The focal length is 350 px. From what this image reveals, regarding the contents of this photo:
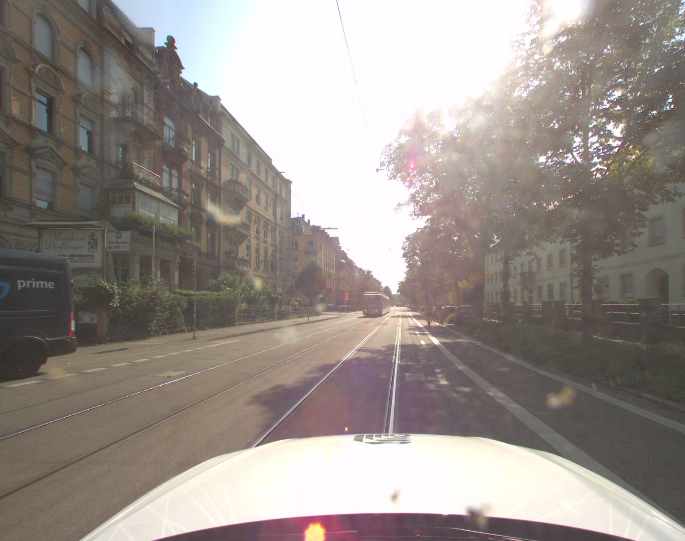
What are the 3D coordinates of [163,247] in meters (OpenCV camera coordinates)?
(-11.13, -1.33, 23.56)

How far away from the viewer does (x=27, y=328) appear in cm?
808

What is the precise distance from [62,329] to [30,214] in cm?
1295

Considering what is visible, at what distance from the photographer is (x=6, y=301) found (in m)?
7.77

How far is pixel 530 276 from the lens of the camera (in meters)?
37.1

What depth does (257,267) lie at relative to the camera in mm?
43921

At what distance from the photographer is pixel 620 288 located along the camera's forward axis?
21.7 meters

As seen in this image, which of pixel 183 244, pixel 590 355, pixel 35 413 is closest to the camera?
pixel 35 413

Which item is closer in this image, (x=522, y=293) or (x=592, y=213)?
(x=592, y=213)

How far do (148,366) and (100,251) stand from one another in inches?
304

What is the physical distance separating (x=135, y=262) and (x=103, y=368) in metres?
14.0

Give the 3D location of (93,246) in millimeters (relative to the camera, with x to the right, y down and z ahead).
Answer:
(-9555, -828, 14772)

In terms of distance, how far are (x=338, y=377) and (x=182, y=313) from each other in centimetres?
1411

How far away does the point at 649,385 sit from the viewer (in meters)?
5.08

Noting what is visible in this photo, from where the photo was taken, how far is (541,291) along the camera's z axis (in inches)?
1387

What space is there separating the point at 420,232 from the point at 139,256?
22240 millimetres

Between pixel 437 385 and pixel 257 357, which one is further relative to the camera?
pixel 257 357

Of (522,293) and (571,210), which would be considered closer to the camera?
(571,210)

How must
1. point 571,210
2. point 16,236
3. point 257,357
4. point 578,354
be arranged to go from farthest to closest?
point 16,236 → point 257,357 → point 571,210 → point 578,354

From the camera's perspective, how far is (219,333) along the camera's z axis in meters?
19.8

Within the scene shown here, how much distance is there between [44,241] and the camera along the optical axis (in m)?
18.6

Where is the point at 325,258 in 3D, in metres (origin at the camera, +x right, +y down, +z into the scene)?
(-3.29, -2.60, 80.14)

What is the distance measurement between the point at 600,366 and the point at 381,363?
502 centimetres
